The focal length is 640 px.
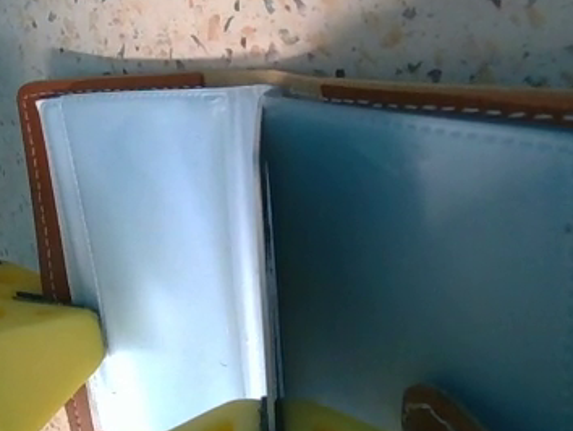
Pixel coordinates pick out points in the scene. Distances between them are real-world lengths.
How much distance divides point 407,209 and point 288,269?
3.1 centimetres

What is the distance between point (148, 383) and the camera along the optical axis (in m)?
0.158

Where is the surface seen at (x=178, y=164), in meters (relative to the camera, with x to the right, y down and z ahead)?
(-0.022, -0.011, 0.131)

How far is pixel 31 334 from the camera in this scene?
0.144 m

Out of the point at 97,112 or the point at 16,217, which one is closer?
the point at 97,112

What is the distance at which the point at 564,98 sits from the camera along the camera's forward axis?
79 mm

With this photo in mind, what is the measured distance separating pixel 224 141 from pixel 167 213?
25mm

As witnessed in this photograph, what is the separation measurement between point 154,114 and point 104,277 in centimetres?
4.8

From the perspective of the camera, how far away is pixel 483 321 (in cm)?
9.2

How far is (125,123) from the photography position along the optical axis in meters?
0.136

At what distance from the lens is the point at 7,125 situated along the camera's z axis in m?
0.188

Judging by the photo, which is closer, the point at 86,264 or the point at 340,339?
the point at 340,339

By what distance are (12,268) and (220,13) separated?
0.335ft

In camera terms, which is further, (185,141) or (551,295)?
(185,141)

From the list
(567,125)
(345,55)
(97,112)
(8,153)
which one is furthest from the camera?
(8,153)

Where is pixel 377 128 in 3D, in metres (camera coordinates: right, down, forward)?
(0.014, -0.013, 0.097)

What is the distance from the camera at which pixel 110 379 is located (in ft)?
0.545

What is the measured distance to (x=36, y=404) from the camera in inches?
5.79

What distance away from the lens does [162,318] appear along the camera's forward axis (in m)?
0.148

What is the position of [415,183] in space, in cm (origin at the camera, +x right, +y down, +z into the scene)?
(1.9, -0.5, 9.4)

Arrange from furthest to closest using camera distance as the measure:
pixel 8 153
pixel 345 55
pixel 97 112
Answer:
pixel 8 153
pixel 97 112
pixel 345 55
